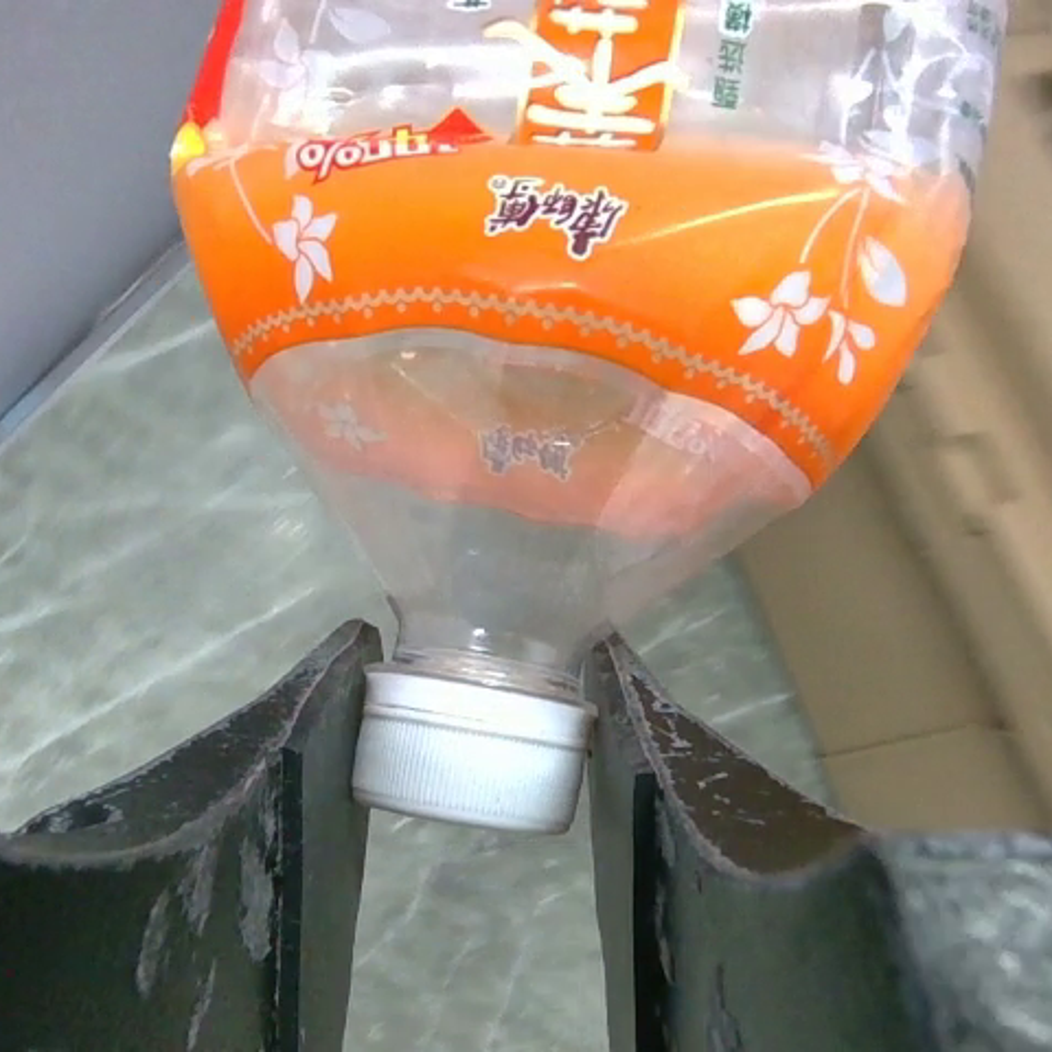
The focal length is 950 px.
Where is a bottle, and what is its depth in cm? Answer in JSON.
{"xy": [577, 220], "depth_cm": 10.8}
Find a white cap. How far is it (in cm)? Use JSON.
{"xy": [472, 750], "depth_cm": 11.4}
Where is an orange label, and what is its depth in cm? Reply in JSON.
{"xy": [601, 42], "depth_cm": 11.1}
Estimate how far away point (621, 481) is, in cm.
11.5
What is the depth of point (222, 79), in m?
0.124
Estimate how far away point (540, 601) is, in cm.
12.0
